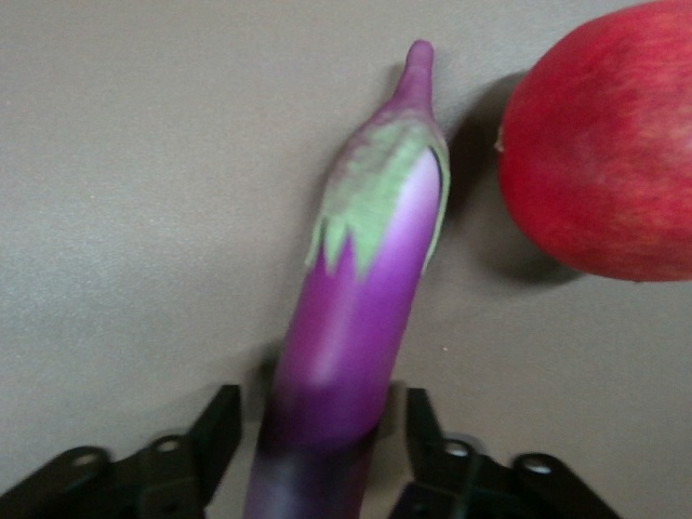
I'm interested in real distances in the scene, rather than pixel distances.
Kindly provide the distance between the spot at pixel 275,92 and the spot at pixel 431,362. -> 11.3 centimetres
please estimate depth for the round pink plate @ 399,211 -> I can't see the round pink plate here.
Camera-wise, the spot at pixel 374,322 or the spot at pixel 90,253, which is closer? -> The spot at pixel 374,322
Find an eggplant and give the pixel. -> 357,324
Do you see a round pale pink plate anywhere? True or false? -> False
